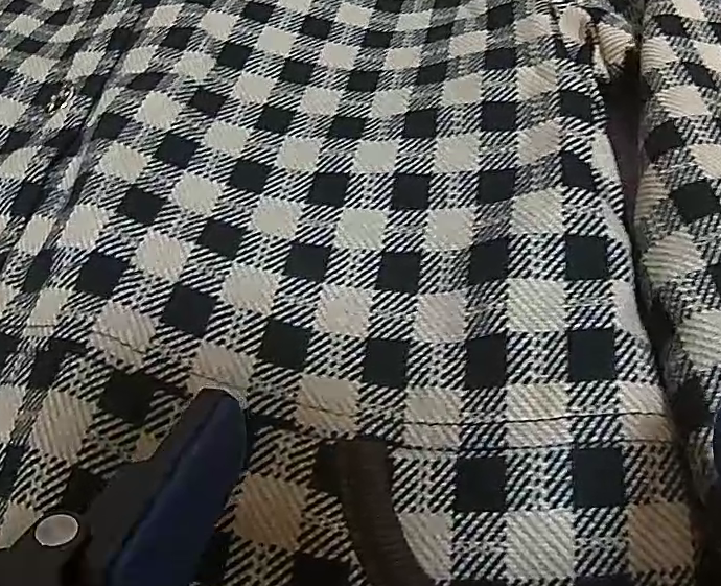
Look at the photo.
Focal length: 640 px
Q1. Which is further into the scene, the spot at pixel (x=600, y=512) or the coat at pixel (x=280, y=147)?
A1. The coat at pixel (x=280, y=147).

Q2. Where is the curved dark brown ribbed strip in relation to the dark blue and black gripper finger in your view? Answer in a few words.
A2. To the right of it

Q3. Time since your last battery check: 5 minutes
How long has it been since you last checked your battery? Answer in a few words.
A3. 5 minutes

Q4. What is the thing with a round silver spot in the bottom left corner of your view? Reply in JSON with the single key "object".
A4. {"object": "gripper finger"}

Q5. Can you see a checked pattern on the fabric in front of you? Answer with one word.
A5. Yes

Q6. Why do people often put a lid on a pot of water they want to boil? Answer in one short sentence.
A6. A lid keeps heat in, so the water boils sooner.

